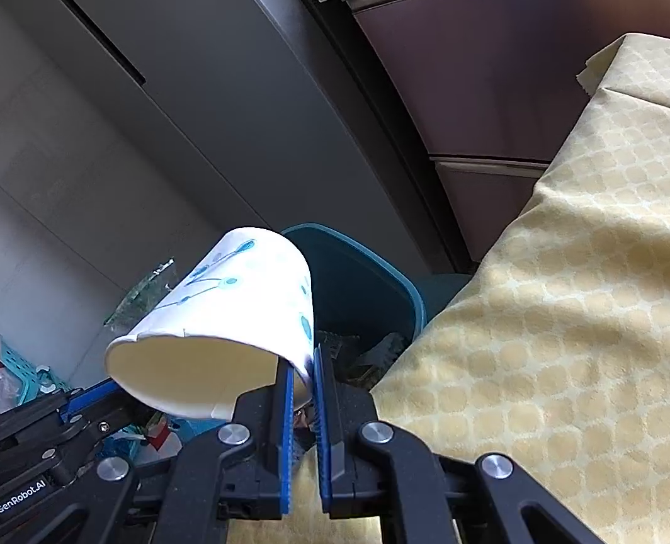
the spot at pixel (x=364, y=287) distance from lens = 32 cm
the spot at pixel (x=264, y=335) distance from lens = 12 cm
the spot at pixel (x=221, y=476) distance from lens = 7 cm
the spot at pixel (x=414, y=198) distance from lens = 74 cm
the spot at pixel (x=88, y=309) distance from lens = 117 cm
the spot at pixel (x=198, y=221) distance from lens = 142 cm
